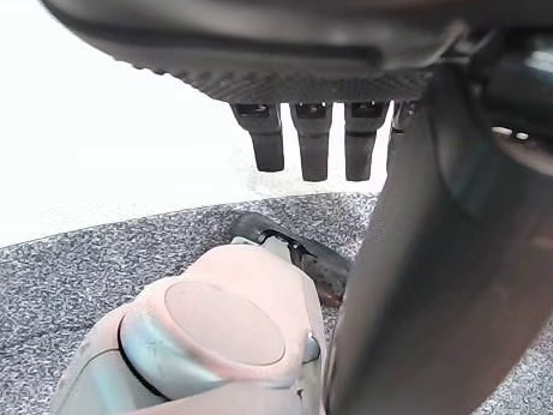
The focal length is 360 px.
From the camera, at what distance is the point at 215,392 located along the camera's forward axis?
131mm

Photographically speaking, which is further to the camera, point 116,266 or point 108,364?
point 116,266

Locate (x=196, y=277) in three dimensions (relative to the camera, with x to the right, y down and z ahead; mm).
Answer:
(-41, 36, 199)

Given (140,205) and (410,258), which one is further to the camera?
(140,205)

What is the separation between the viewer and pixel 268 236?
1.463 ft

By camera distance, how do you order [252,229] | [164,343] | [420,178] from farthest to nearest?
[252,229] > [164,343] > [420,178]

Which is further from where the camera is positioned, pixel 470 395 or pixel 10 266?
pixel 10 266

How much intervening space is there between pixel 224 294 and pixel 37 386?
1.322ft

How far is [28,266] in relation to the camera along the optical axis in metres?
0.47

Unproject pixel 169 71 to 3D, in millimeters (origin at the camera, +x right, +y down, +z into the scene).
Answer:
(-19, -24, 68)

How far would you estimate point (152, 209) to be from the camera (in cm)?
48.7

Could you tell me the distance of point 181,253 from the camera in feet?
1.58

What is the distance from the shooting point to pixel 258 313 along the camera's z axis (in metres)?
0.19

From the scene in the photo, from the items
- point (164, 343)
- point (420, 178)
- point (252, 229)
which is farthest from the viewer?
point (252, 229)

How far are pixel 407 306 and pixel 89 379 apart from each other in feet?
0.45

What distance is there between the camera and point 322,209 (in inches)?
19.43

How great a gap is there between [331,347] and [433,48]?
0.08m

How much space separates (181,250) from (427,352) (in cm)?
43.7

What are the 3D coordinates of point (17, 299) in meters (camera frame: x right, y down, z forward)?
(-0.295, 0.105, 0.469)

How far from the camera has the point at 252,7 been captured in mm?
51

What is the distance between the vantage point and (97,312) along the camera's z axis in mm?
471

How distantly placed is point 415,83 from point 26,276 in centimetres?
51.9

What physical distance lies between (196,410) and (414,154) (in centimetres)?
10.4
